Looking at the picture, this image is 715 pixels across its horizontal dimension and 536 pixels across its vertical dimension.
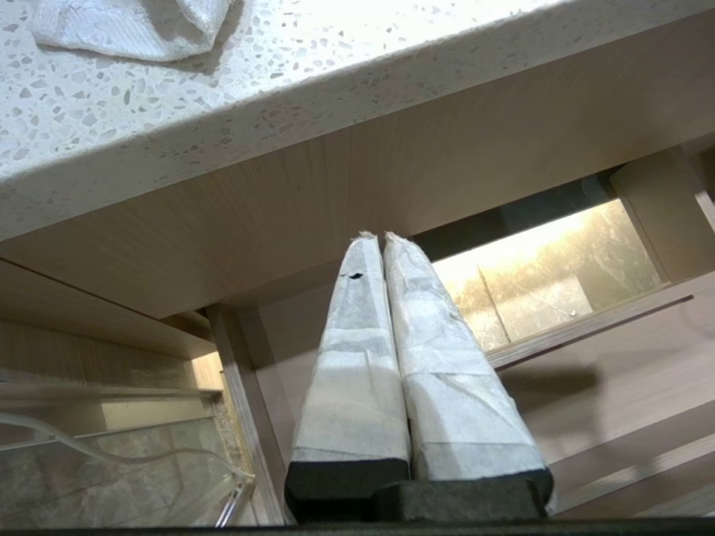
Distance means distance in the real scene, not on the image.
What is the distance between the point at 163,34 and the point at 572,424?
0.730 m

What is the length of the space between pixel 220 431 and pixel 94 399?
1.461 ft

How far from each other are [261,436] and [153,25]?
1.684 ft

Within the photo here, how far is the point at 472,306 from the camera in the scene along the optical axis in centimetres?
98.4

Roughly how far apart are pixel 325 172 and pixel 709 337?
73.3 cm

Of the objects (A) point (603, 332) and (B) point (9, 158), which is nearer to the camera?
(B) point (9, 158)

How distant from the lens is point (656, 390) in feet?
2.341

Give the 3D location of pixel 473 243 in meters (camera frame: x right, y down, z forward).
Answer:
(0.196, -0.041, 0.819)

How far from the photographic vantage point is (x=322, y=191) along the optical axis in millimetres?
301

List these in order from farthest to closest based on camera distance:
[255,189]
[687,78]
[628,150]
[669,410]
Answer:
1. [669,410]
2. [628,150]
3. [687,78]
4. [255,189]

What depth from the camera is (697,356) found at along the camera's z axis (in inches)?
28.60

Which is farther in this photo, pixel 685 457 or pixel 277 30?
pixel 685 457

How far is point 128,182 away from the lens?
0.172m

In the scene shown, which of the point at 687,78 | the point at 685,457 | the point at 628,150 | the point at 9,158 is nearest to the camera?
the point at 9,158

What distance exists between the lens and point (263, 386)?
2.277 feet

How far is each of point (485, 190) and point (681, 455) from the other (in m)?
0.437

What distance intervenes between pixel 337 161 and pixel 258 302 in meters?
0.465

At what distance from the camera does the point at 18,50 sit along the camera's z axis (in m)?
0.156

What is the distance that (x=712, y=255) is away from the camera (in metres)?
0.666

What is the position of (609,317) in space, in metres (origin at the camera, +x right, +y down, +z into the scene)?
(0.322, 0.064, 0.620)

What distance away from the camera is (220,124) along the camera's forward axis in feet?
0.521

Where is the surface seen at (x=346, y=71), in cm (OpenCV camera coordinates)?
(-0.4, -6.5, 15.8)

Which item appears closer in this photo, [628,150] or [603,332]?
[628,150]
